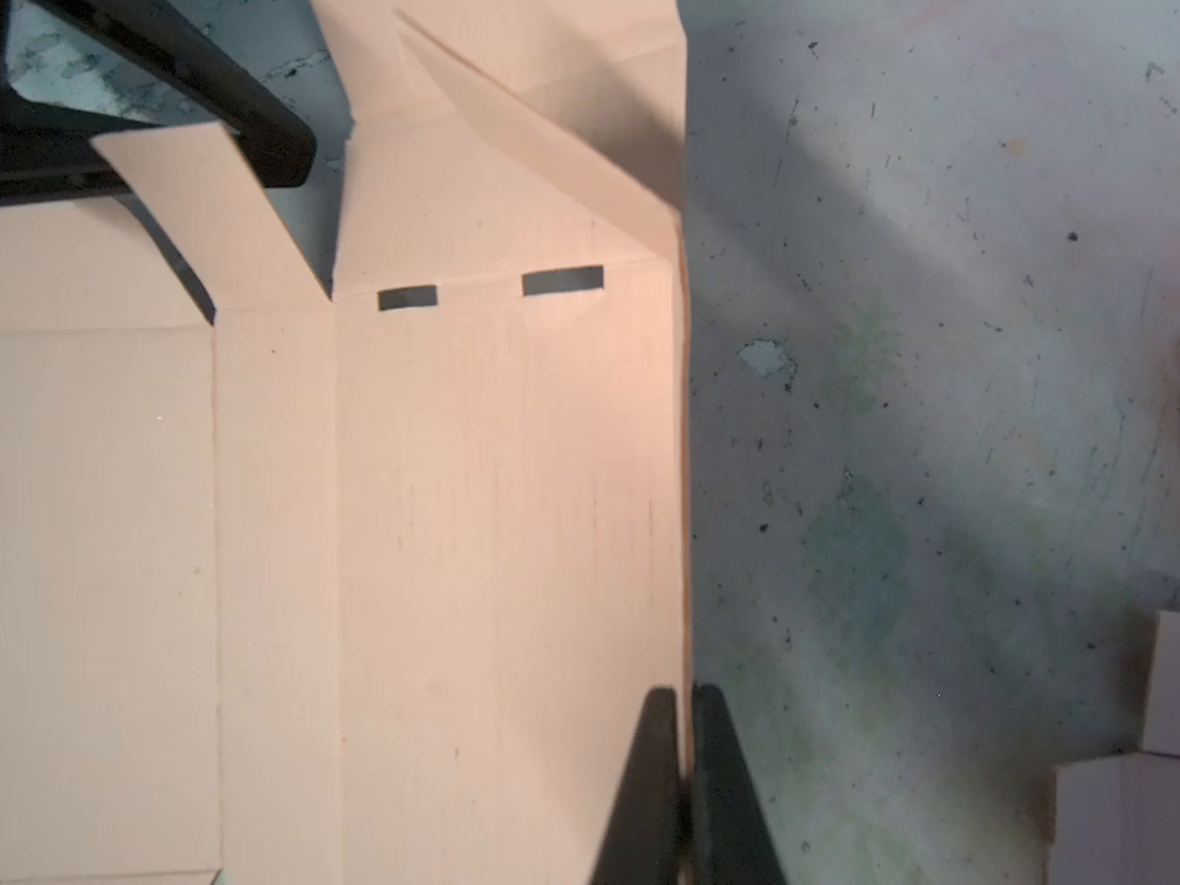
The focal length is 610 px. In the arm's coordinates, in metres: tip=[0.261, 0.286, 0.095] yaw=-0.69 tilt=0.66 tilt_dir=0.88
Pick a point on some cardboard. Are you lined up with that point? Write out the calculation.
Cardboard: at (247, 604)
Spot straight below the gripper: (669, 684)
Offset right in the image ≈ -0.106 m
Offset up in the image ≈ 0.009 m
Image right, in the arm's axes = (cos(yaw), sin(yaw)) = (cos(-0.69), sin(-0.69)) = (0.771, -0.637)
Image up, in the arm's axes = (-sin(yaw), cos(yaw)) = (0.637, 0.771)
Move = offset right * image right + offset up * image up = -0.106 * (0.771, -0.637) + 0.009 * (0.637, 0.771) = (-0.076, 0.074) m
Target = tip + move = (0.261, 0.286) + (-0.076, 0.074) = (0.185, 0.360) m
Distance to move = sqrt((-0.076)^2 + 0.074^2) = 0.106 m
Lined up (within 0.02 m)? 0.106 >= 0.02, so no
